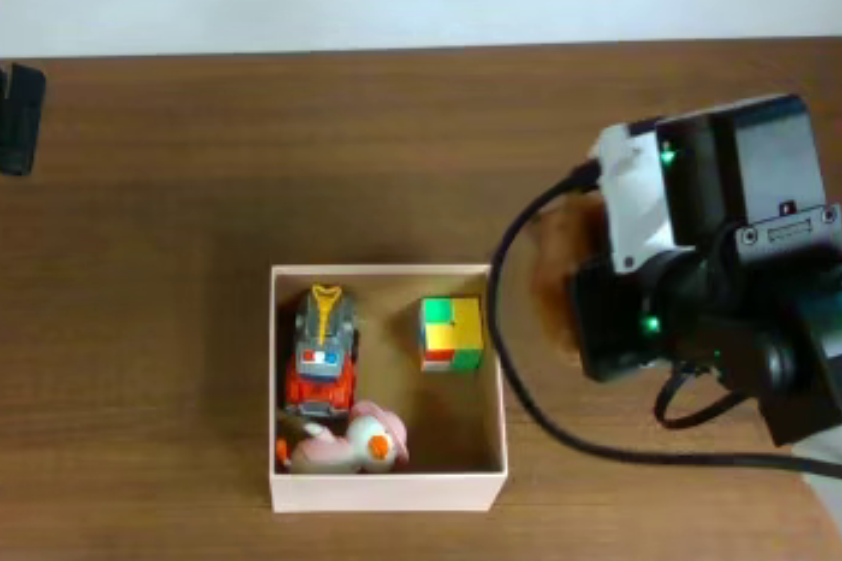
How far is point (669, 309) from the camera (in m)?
0.558
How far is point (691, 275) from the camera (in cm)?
54.1
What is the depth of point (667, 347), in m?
0.565
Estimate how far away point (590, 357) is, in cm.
60.2
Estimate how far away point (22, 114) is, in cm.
68.8
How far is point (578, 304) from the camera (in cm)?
59.7
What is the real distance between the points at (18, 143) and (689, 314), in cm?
41.9
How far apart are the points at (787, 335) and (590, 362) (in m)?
0.172
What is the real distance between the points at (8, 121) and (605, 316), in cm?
38.3
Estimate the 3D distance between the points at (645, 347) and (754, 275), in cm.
12.0
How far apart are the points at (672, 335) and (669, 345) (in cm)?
1.1
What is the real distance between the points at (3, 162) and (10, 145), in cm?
1.2
